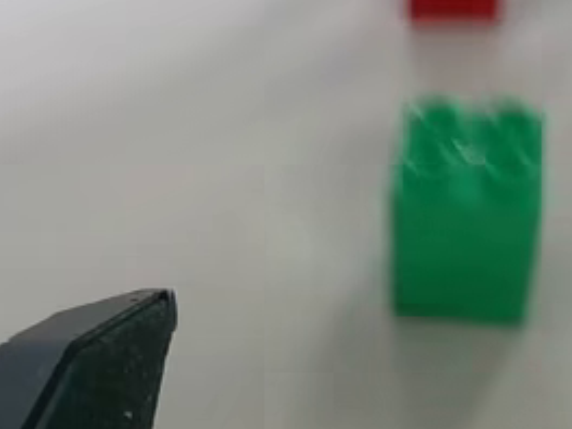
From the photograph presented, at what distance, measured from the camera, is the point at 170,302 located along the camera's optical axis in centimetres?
10.5

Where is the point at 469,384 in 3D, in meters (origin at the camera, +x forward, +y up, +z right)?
(0.178, -0.036, 0.039)

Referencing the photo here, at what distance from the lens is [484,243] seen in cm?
17.9

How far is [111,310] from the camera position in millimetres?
94

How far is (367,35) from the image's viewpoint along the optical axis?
292 millimetres

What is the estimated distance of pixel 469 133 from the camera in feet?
0.610

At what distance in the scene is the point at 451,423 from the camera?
17.1 cm

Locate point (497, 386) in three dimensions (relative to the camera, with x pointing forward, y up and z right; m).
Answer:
(0.176, -0.037, 0.045)

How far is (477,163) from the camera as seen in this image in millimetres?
178

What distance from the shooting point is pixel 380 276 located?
0.674 ft

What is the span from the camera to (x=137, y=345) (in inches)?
3.60

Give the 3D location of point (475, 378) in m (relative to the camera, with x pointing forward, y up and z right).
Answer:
(0.179, -0.035, 0.041)
